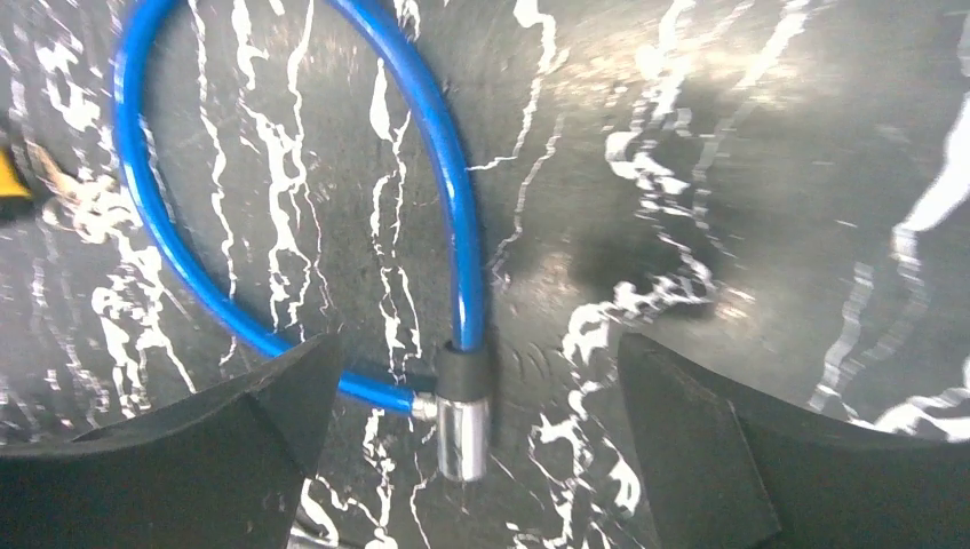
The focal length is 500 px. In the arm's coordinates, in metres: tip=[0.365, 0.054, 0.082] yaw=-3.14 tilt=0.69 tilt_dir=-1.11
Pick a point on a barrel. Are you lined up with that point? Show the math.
Barrel: pixel (466, 424)
Spot straight below the gripper: (517, 282)
Gap right in the image ≈ -0.016 m
Gap up in the image ≈ -0.058 m
Image right, in the arm's axes = (cos(yaw), sin(yaw)) = (cos(-3.14), sin(-3.14)) = (-1.000, -0.002)
Image up, in the arm's axes = (-sin(yaw), cos(yaw)) = (0.002, -1.000)
Move = gap right × image right + gap up × image up = -0.016 × (-1.000, -0.002) + (-0.058) × (0.002, -1.000) = (0.016, 0.058) m
New position = tip + move = (0.365, 0.054) + (0.016, 0.058) = (0.381, 0.112) m
Distance to move = √(0.016² + 0.058²) = 0.060 m
Lined up (within 0.02 m)? 0.060 ≥ 0.02, so no
